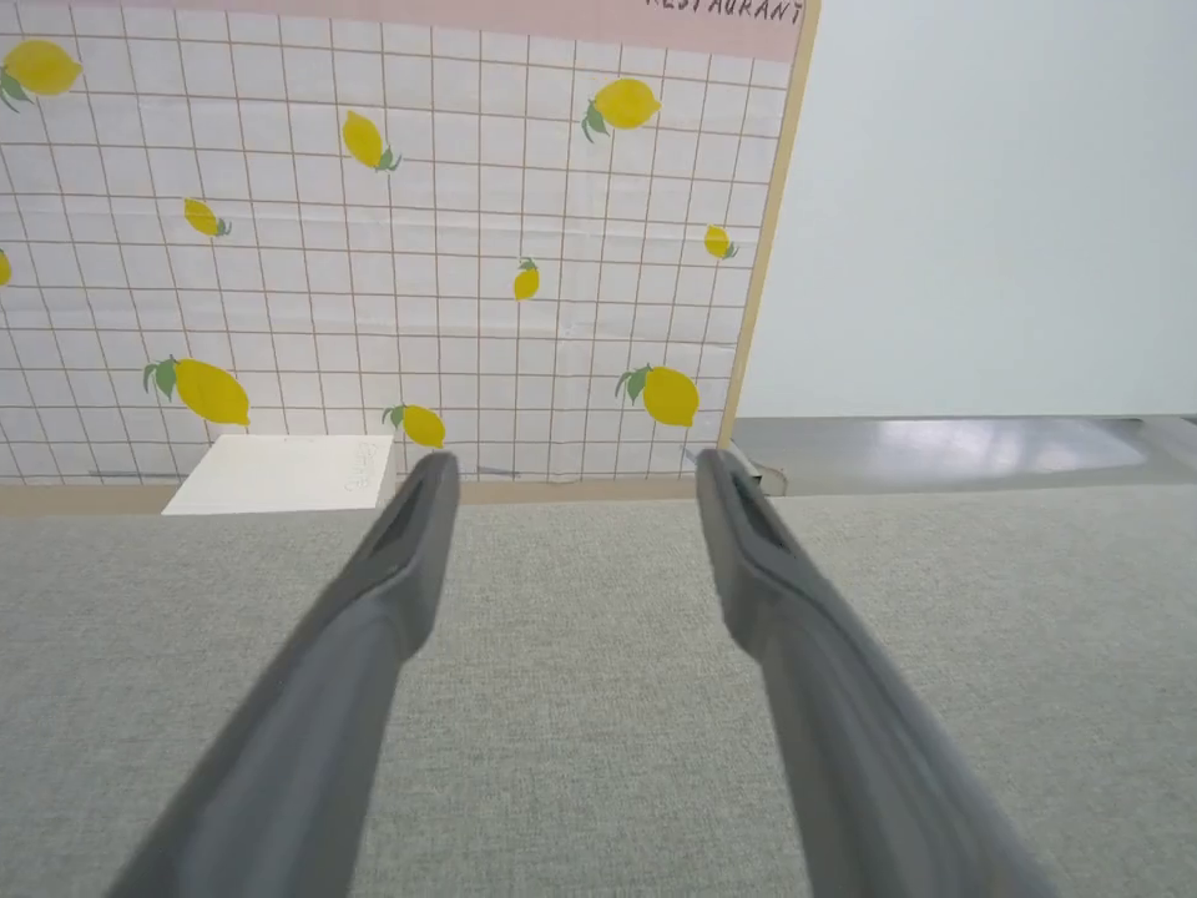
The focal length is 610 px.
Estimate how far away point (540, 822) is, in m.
0.166
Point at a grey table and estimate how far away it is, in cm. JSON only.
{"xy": [6, 699], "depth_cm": 19.1}
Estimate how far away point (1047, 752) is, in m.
0.191
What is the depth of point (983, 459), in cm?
113.1
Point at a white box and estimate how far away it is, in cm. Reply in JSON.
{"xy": [281, 474], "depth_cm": 71.8}
